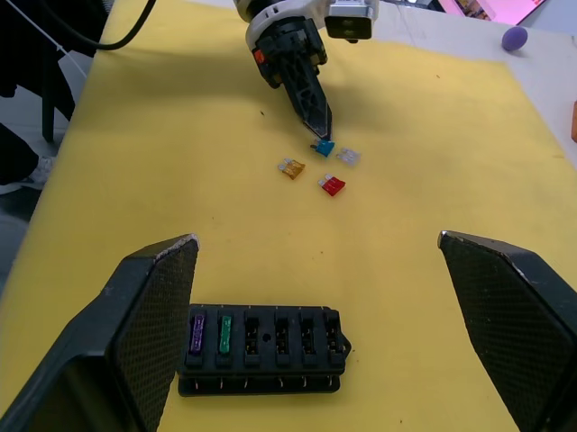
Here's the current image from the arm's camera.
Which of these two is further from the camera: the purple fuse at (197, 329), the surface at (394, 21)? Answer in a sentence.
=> Between the purple fuse at (197, 329) and the surface at (394, 21), the more distant from the lens is the surface at (394, 21).
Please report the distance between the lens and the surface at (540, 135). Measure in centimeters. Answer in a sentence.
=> Along the camera's viewing axis, the surface at (540, 135) is 41.6 centimeters out.
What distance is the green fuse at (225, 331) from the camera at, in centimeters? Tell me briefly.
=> The depth of the green fuse at (225, 331) is 18.8 centimeters.
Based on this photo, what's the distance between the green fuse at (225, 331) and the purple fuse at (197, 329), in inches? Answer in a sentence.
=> The green fuse at (225, 331) and the purple fuse at (197, 329) sit about 0.6 inches from each other.
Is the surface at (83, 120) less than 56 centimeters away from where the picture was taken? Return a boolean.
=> true
